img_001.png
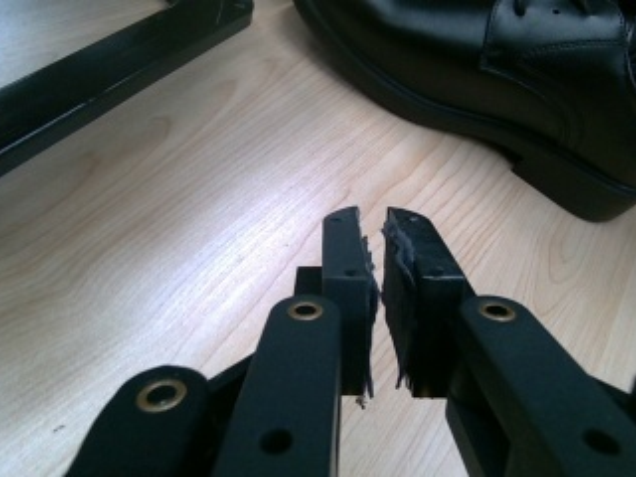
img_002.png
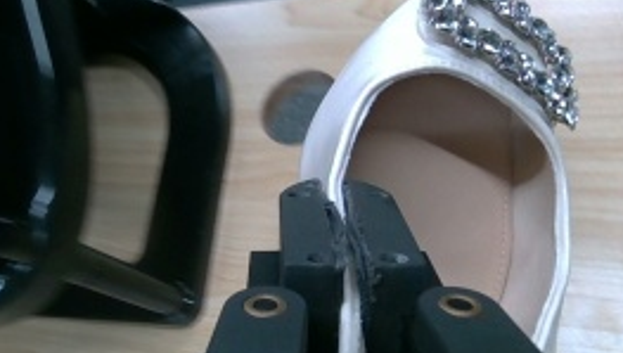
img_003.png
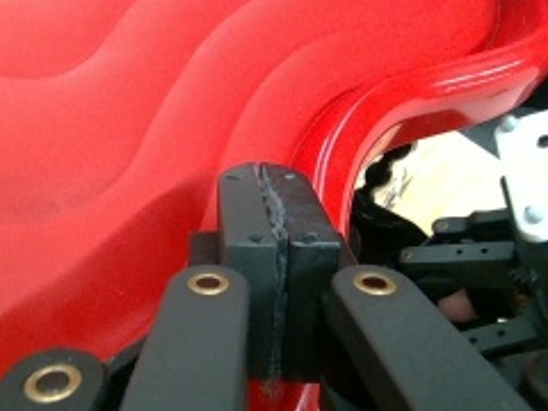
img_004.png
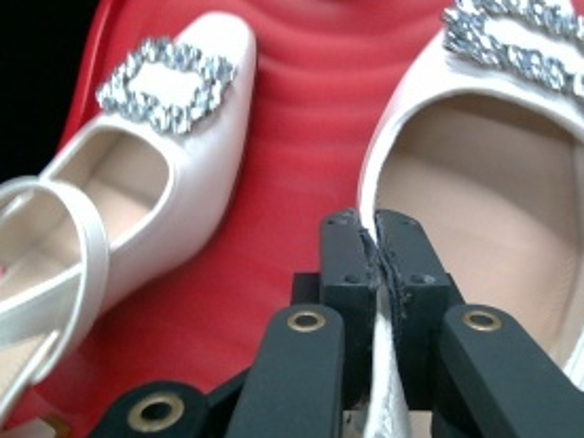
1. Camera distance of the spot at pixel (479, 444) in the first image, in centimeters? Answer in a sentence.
I'd say 7 centimetres.
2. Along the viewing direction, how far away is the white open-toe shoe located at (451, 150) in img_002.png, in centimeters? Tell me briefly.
Approximately 17 centimetres.
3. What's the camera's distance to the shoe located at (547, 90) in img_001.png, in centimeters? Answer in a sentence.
The camera is 25 centimetres from the shoe located at (547, 90) in img_001.png.
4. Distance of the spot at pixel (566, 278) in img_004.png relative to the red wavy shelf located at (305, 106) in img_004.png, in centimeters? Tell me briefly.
Close to 13 centimetres.
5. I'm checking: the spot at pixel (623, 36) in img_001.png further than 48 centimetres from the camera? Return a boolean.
false
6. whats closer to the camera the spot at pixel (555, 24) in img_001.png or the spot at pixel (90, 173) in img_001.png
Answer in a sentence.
The spot at pixel (90, 173) in img_001.png is the nearer one.
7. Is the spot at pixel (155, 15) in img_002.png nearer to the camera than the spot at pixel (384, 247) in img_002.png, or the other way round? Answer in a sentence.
I'd say the spot at pixel (384, 247) in img_002.png.
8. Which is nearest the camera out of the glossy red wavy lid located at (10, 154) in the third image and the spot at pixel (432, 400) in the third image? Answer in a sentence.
I'd say the spot at pixel (432, 400) in the third image.
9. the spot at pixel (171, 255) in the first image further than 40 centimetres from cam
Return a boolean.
false
